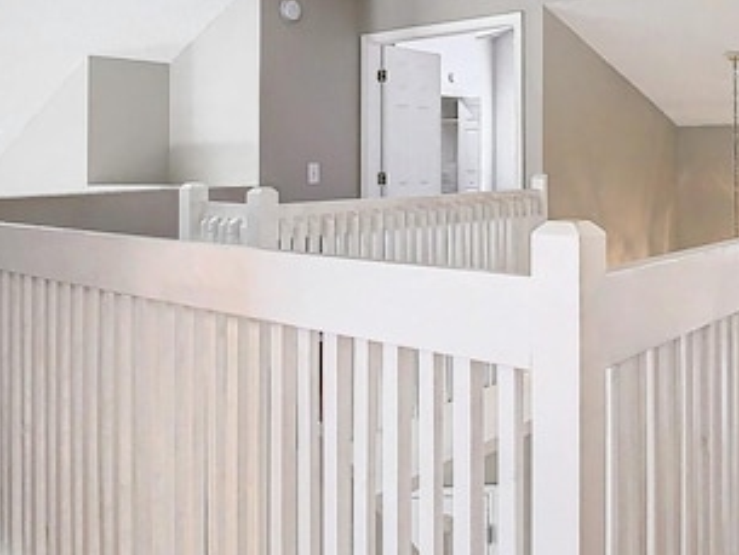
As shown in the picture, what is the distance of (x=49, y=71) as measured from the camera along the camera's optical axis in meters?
4.66

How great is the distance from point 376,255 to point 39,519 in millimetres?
1586

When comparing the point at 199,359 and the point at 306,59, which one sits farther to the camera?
the point at 306,59

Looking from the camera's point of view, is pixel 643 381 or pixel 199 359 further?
pixel 199 359

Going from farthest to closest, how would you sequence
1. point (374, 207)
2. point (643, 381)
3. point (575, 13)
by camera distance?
point (575, 13) > point (374, 207) > point (643, 381)

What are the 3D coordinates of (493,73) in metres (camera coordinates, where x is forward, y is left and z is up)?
(6.80, -1.04, 1.71)

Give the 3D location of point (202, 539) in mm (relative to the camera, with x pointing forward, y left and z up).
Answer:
(1686, 314, -489)

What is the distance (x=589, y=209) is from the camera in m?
4.85

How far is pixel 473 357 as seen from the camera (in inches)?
48.1

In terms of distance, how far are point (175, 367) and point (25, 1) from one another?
10.2 ft

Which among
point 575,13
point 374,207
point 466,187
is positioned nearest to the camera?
point 374,207

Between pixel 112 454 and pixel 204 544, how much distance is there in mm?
342

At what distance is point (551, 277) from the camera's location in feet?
3.60

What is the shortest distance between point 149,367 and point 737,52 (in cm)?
381

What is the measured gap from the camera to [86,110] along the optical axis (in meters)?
4.77

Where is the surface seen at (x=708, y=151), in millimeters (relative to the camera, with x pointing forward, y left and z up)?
(5476, -2301, 857)

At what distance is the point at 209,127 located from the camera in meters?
4.87

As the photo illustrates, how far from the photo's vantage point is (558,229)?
1082 mm

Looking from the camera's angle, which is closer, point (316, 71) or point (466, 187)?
point (316, 71)

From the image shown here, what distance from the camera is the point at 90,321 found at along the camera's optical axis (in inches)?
75.4

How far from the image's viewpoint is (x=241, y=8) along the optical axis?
4574mm

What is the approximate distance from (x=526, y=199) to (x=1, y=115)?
3021 mm

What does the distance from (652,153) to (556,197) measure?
1.23 metres
